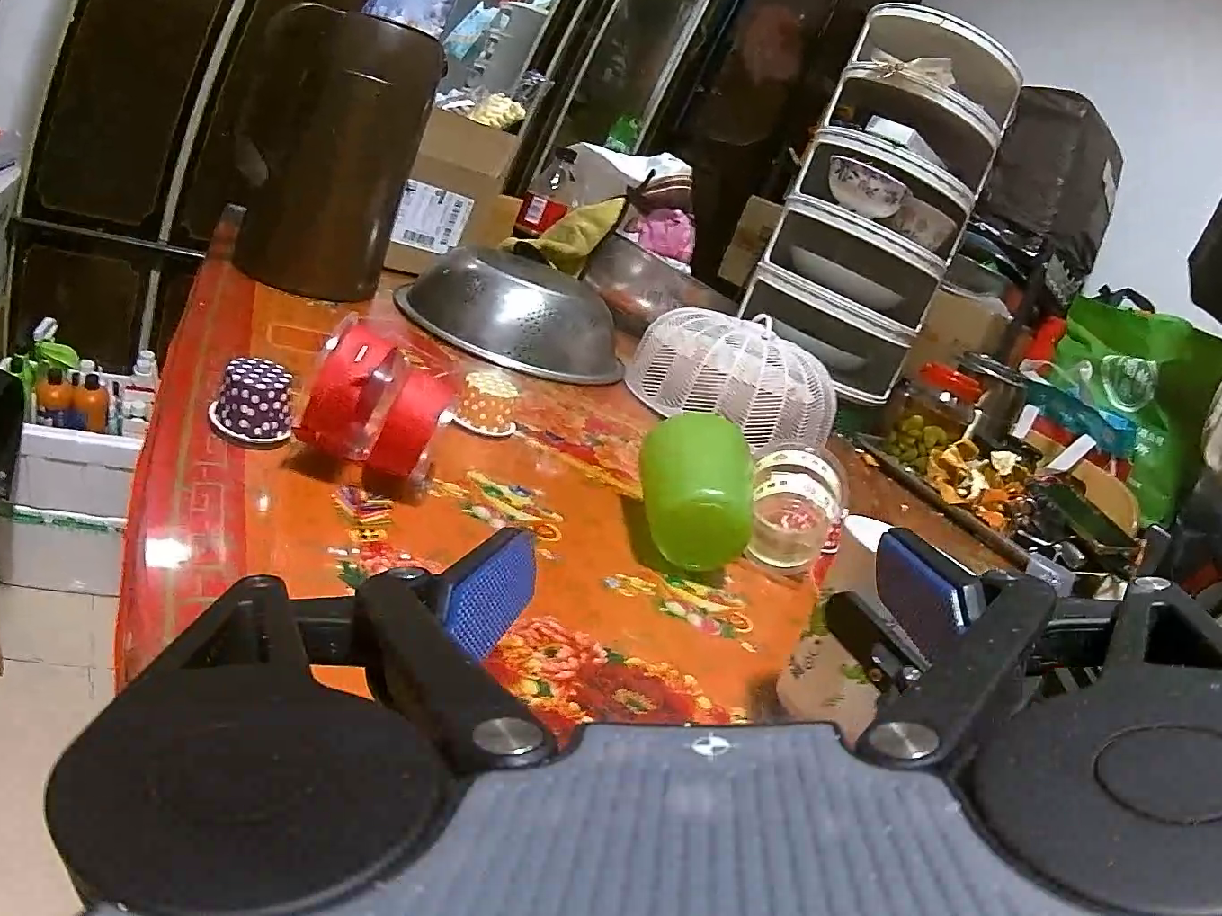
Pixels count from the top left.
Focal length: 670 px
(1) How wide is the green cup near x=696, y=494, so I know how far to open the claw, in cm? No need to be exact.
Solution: Best guess: 6 cm.
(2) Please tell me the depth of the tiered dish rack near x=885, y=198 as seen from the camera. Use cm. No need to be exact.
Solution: 77 cm.
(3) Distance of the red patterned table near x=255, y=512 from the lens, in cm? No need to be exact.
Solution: That's 25 cm.
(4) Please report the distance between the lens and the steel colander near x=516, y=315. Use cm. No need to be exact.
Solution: It's 60 cm away.
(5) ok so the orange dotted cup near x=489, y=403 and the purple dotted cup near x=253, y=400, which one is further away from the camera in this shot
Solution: It's the orange dotted cup.
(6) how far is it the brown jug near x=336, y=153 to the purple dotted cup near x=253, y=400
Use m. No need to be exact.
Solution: Roughly 0.31 m.
